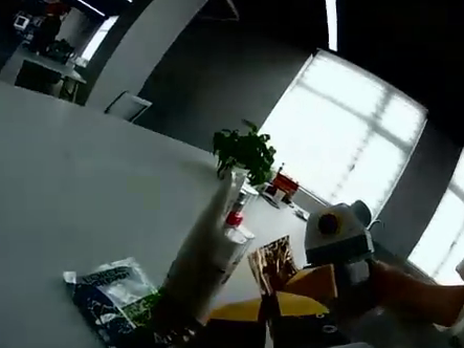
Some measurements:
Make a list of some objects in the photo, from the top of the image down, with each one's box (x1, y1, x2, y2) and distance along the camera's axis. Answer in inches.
1. gray chair: [104, 91, 152, 123], 41.1 in
2. green potted plant: [213, 121, 275, 186], 43.2 in
3. clear plastic bottle: [163, 170, 253, 322], 9.0 in

